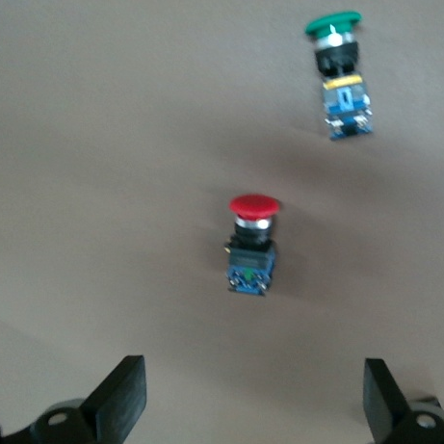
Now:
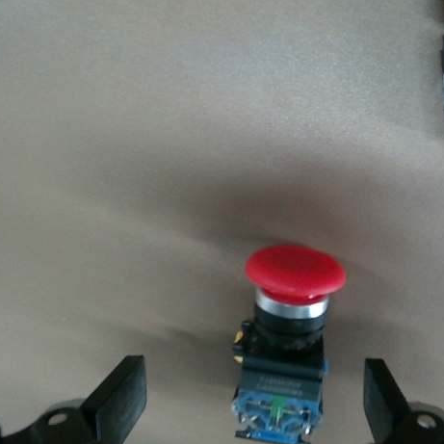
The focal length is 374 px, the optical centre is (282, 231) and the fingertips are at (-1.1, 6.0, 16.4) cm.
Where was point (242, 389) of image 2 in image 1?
[229, 265]
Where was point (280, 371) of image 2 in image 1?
[248, 255]
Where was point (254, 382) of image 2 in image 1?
[235, 261]
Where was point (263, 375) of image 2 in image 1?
[239, 257]
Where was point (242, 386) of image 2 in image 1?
[229, 263]
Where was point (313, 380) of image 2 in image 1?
[263, 259]
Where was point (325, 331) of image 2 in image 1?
[270, 237]
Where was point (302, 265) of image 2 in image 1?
[258, 202]
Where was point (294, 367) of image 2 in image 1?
[254, 252]
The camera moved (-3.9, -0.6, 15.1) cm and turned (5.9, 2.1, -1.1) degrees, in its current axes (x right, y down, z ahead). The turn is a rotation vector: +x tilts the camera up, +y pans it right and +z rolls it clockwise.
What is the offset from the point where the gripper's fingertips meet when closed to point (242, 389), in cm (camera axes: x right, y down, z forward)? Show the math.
In image 1: (229, 265)
Lens distortion: small
Without the rotation = (229, 265) rotated by (-5.9, -2.1, 1.1) degrees = (213, 303)
Shift in y = 303 - 389 = -86 px
Pixels from centre = 303 - 231 = 72 px
Depth = (focal length * move down - pixels from centre * move ahead) / shift = (374 * (-0.6) - 72 * 15.1) / (-86) = (-224.4 - 1087.2) / (-86) = -1311.6 / (-86) = 15.3 cm
Right of the camera = (x - centre x) * depth / focal length = (242 - 282) * 15.3 / 374 = -1.6 cm
Down from the camera = (y - centre y) * depth / focal length = (389 - 231) * 15.3 / 374 = 6.5 cm
From the fingertips = (right, down, depth) - fingertips = (-1.6, 6.5, 15.3) - (-1.1, 6.0, 16.4) = (-0.5, 0.5, -1.1) cm
Would closing now pinch that exact spot? yes
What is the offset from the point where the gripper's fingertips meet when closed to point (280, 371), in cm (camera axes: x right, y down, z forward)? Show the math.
In image 1: (248, 255)
Lens distortion: small
Without the rotation = (248, 255) rotated by (-5.9, -2.1, 1.1) degrees = (233, 293)
Shift in y = 293 - 371 = -78 px
Pixels from centre = 293 - 231 = 62 px
Depth = (focal length * move down - pixels from centre * move ahead) / shift = (374 * (-0.6) - 62 * 15.1) / (-78) = (-224.4 - 936.2) / (-78) = -1160.6 / (-78) = 14.9 cm
Right of the camera = (x - centre x) * depth / focal length = (280 - 282) * 14.9 / 374 = -0.1 cm
Down from the camera = (y - centre y) * depth / focal length = (371 - 231) * 14.9 / 374 = 5.6 cm
From the fingertips = (right, down, depth) - fingertips = (-0.1, 5.6, 14.9) - (-1.1, 6.0, 16.4) = (1.0, -0.4, -1.5) cm
Would closing now pinch that exact spot? yes
